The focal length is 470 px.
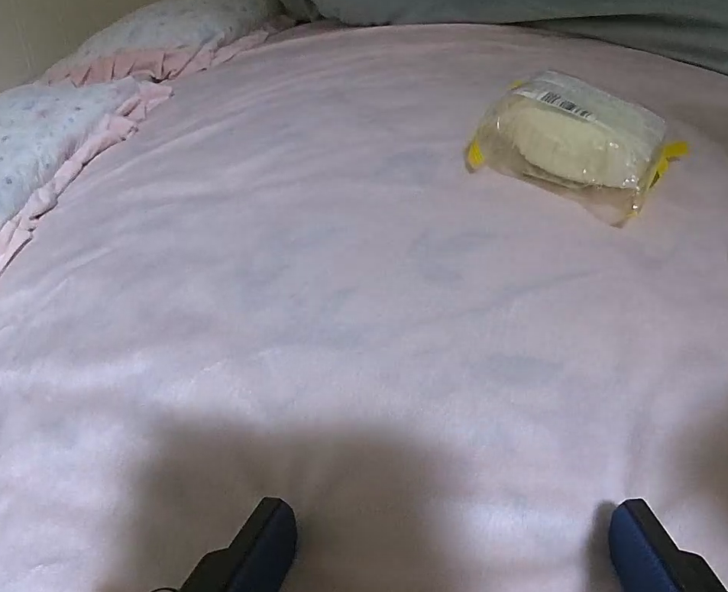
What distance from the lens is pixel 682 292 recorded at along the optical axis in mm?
141

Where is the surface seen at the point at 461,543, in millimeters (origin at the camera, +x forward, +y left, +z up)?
(96, -21, -57)

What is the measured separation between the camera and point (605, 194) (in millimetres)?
187

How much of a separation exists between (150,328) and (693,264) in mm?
216

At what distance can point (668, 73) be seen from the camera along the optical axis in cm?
34.8

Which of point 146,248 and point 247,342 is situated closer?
point 247,342

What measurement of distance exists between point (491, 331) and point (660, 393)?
0.056 m

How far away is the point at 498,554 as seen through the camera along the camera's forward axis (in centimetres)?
9.2

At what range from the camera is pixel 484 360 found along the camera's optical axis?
0.440ft

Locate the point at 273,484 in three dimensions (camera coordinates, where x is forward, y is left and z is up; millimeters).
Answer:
(117, 26, -49)

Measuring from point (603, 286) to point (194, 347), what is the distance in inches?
5.79

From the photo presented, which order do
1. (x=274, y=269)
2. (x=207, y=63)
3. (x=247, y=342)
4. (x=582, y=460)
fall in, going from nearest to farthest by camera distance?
1. (x=582, y=460)
2. (x=247, y=342)
3. (x=274, y=269)
4. (x=207, y=63)

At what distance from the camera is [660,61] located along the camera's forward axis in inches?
15.12

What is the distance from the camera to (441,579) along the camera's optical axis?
0.296 ft

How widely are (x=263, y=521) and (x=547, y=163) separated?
0.610 feet

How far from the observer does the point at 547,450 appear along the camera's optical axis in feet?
0.358

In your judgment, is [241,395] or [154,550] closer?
[154,550]

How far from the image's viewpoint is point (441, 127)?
26.2 cm

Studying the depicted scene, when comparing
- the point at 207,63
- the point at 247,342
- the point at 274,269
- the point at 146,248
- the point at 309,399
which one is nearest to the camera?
the point at 309,399

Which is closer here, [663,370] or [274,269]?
[663,370]

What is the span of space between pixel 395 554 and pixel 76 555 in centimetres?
10.1

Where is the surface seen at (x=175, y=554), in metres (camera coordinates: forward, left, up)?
(0.106, 0.054, -0.066)

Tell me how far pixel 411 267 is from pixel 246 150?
17.2cm
